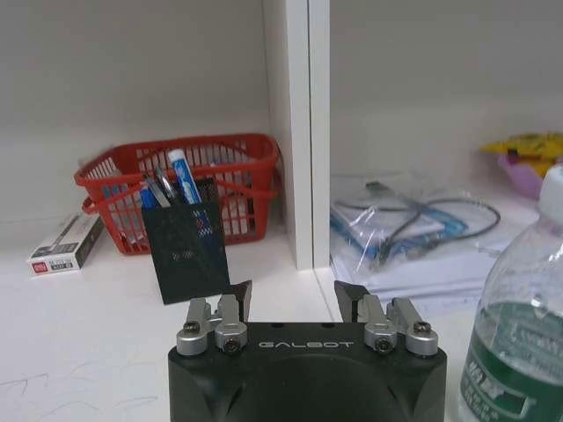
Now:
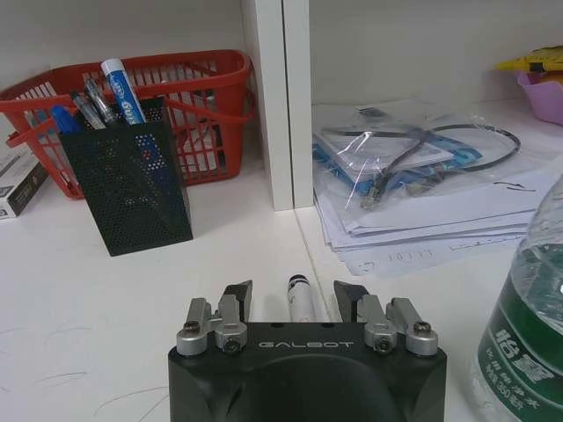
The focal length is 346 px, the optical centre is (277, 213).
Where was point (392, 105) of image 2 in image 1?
[393, 178]
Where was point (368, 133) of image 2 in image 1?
[374, 207]
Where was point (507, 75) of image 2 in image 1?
[490, 155]
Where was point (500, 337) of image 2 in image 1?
[471, 367]
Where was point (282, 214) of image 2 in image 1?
[304, 272]
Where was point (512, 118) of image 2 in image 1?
[496, 192]
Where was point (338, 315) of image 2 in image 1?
hidden
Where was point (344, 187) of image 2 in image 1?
[355, 252]
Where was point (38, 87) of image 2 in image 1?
[103, 162]
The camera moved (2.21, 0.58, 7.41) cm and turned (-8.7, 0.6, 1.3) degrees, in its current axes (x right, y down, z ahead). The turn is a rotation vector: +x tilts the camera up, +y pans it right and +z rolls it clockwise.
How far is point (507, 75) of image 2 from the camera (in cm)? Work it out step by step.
In image 1: (490, 155)
Lens distortion: small
Corrected for the turn = (490, 155) rotated by (8.7, -0.6, -1.3) degrees = (491, 95)
Parallax in y = 95 - 75 = 20 px
Pixels from centre = 95 - 213 = -118 px
Depth = (focal length × move down - pixels from centre × move ahead) / parallax = (346 × 0.58 - (-118) × 7.41) / 20 = (200.68 - (-874.38)) / 20 = 1075.06 / 20 = 53.8 cm
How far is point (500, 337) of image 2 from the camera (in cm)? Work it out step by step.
In image 1: (471, 367)
Lens distortion: small
Corrected for the turn = (471, 367) rotated by (8.7, -0.6, -1.3) degrees = (459, 303)
Parallax in x = 459 - 500 = -41 px
Pixels from centre = 459 - 277 = 182 px
Depth = (focal length × move right - pixels from centre × move ahead) / parallax = (346 × 2.21 - 182 × 7.41) / (-41) = (764.66 - 1348.62) / (-41) = -583.96 / (-41) = 14.2 cm
